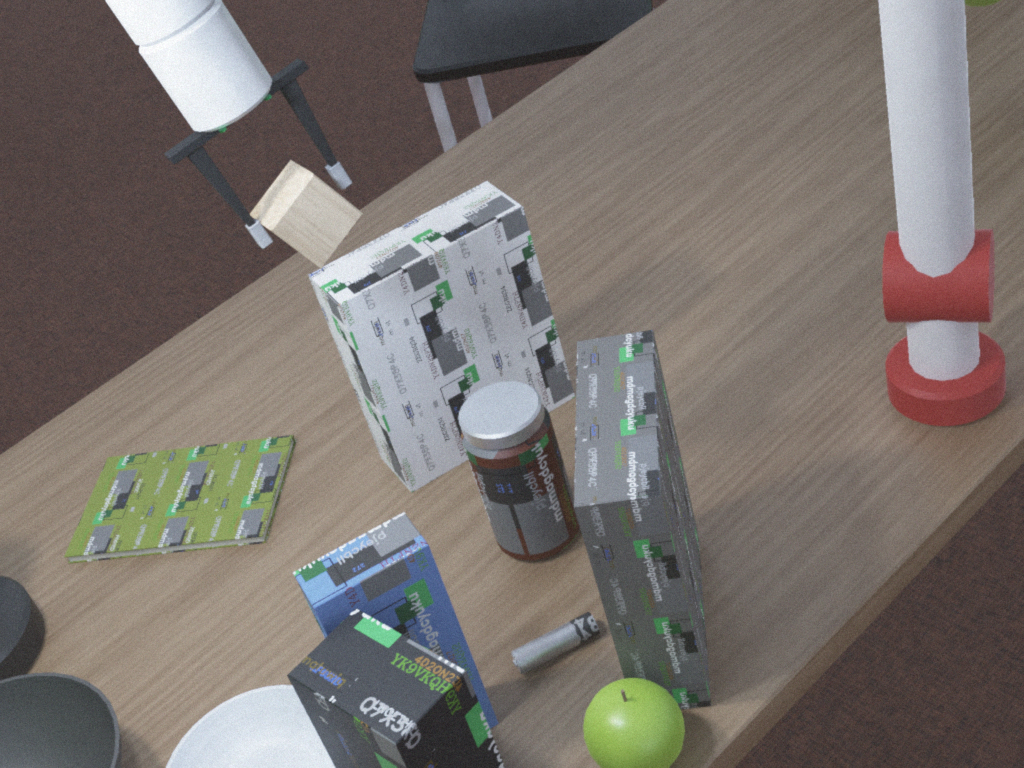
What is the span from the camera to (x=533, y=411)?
3.462 feet

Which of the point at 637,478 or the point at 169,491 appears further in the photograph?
the point at 169,491

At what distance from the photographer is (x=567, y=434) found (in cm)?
123.6

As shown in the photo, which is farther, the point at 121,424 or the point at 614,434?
the point at 121,424

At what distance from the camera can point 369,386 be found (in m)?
1.152

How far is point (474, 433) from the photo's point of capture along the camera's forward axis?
1052 millimetres

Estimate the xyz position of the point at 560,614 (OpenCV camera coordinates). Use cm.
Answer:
(3.7, 17.4, 108.1)

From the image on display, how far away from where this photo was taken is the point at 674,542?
89.6cm

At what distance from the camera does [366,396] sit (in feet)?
3.887

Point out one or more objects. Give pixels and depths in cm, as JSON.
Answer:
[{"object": "book", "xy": [183, 500], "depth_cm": 127.6}, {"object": "block", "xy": [306, 213], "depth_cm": 90.9}]

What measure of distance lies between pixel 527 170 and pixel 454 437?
472 mm

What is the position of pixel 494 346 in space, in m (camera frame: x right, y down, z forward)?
(-0.015, -0.031, 1.197)

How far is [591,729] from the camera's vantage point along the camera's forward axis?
931 millimetres

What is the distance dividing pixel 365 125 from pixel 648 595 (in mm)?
2695

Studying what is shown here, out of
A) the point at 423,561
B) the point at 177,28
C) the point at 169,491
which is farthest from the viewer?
the point at 169,491

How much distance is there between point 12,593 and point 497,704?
442 mm

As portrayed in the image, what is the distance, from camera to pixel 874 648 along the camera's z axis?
1.939 metres

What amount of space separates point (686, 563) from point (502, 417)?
18.5cm
